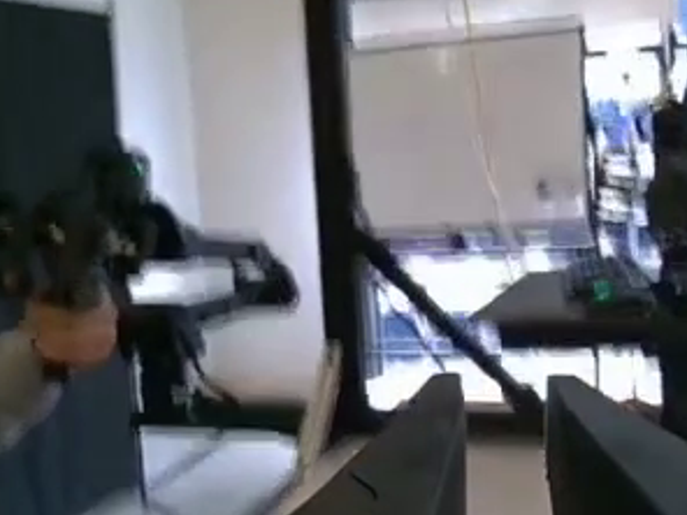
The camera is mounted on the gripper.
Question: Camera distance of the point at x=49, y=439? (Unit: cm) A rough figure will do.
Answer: 245 cm.

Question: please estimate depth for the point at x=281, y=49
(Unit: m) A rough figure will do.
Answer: 3.08 m.

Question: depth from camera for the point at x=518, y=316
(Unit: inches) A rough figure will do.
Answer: 46 in.

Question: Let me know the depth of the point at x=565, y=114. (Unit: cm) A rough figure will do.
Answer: 308 cm.

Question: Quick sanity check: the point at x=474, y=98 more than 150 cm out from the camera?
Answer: Yep.

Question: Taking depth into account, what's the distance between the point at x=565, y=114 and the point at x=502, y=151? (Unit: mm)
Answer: 305 mm.

